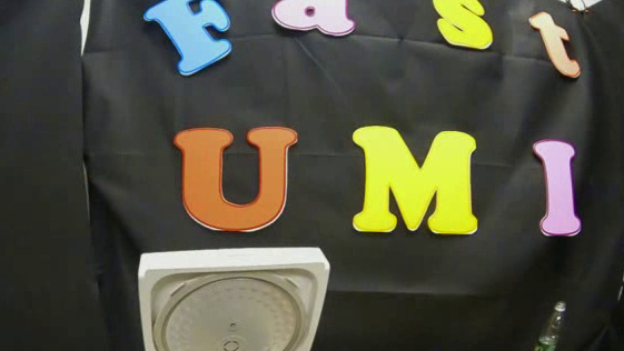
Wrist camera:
Input: Give me the range from the camera to point 329,96. Report lengths in mm. Leave out the unit.
Output: 897
Input: Point 159,272 vs point 352,218, which is nearer the lens?
Output: point 159,272
Input: Find the depth of point 261,78. Report lengths in mm. Leave out the unit.
Output: 899
Input: Tell me the distance from the viewpoint to point 148,180. Report lengths in mm. Leave out the unit.
Output: 857
Input: Please tell me the depth of point 360,283 as seen from the camera. Report lengths in mm. Leave out the unit.
Output: 844
Input: Tell me the distance from the camera to point 170,148. Report lengths in mm. Leave out the unit.
Output: 875
Input: how far apart point 148,180 and point 159,272
Report lengths in mm. Leave out the unit.
Output: 597
Input: How distant is point 170,148 from point 329,96, in mm? Leave out the unit.
Output: 442
